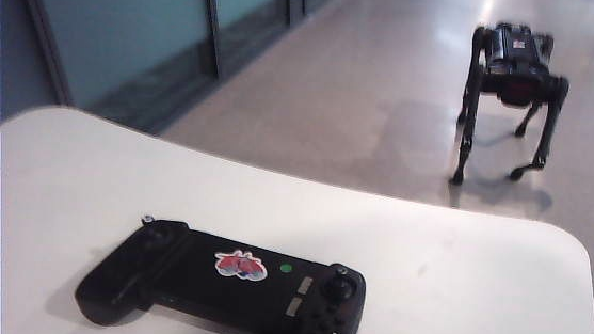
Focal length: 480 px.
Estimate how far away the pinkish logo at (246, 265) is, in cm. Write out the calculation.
Real span ≈ 4.4 cm
Opposite edges: (217, 260), (266, 269)
Span in pixels = √((266 − 217)² + (269 − 260)²) = 50 px
Distance from the camera = focal length × real span / span in pixels = 480 × 4.4 / 50 = 42.2 cm
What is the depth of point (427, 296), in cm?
44.0
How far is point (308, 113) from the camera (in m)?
2.23
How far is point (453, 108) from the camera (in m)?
2.37
